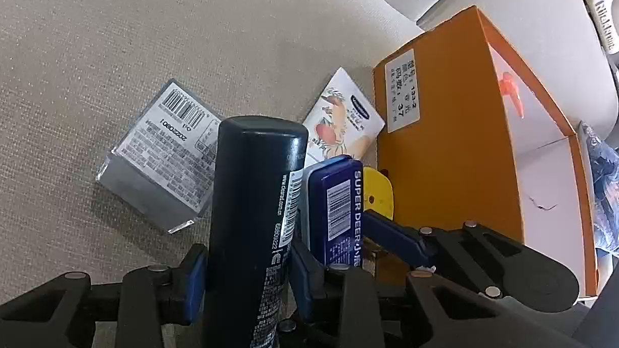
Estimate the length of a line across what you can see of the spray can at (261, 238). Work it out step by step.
True size ≈ 2.7 cm
Endpoints: (209, 233), (290, 241)
Size in pixels = sqrt((290 - 209)^2 + (241 - 233)^2) = 81 px
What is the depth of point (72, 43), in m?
0.17
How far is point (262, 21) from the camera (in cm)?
25.7
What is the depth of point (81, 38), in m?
0.18
